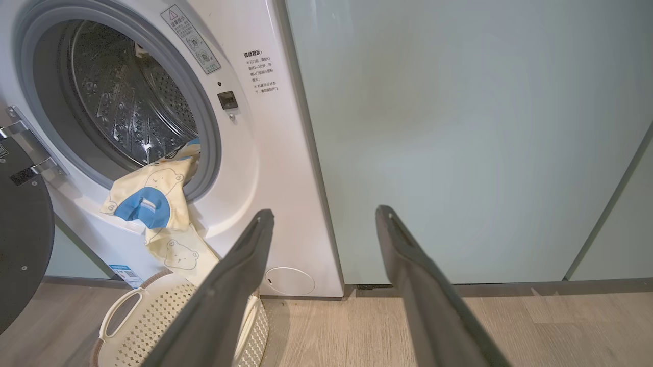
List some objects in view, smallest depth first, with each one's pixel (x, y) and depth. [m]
yellow and blue cloth: [153, 194]; 0.442 m
white washing machine: [106, 89]; 0.562 m
beige plastic laundry basket: [162, 297]; 0.578 m

